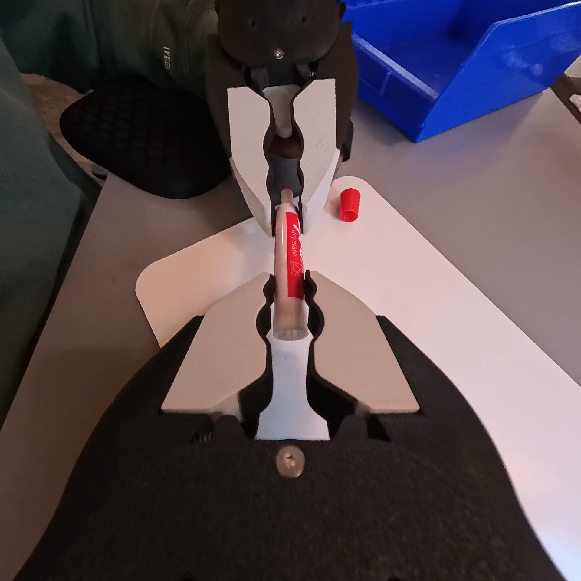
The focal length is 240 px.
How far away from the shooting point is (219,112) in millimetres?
155

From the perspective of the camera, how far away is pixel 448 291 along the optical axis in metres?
0.20

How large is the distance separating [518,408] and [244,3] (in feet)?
1.01

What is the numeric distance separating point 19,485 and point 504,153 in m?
0.50

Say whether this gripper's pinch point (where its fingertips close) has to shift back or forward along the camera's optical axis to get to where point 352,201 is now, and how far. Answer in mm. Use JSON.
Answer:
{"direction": "forward", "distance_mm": 68}

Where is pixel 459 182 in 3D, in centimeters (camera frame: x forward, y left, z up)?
(25.9, -18.0, 11.5)

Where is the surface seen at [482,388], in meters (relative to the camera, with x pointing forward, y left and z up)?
(0.168, -0.133, -0.067)

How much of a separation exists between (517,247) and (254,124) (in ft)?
0.83

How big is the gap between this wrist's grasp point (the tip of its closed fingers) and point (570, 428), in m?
0.21

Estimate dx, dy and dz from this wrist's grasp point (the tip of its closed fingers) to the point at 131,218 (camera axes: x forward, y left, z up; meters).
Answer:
(0.068, 0.138, 0.055)

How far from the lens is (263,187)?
15.7 centimetres

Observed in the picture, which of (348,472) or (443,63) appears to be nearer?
(348,472)

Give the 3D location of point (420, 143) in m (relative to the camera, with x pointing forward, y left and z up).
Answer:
(0.283, -0.151, 0.171)

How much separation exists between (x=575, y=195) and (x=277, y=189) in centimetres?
32.1

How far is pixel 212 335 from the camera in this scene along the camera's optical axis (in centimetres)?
8.6

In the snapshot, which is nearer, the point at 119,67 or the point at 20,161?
the point at 20,161

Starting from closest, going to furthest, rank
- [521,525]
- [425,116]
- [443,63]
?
[521,525] < [425,116] < [443,63]

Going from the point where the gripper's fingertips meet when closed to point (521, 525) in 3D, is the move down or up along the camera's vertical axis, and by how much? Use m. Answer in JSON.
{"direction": "down", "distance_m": 0.051}

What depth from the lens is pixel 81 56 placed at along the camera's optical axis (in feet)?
0.82

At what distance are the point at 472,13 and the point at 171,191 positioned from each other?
540mm

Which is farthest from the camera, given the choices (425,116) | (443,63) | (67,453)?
(443,63)

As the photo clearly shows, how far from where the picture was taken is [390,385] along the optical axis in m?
0.07

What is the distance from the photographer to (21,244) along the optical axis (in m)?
0.16

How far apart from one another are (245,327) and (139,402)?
0.04 m

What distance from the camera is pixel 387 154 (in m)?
0.27

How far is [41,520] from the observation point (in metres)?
0.13

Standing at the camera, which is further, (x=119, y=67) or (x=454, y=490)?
(x=119, y=67)
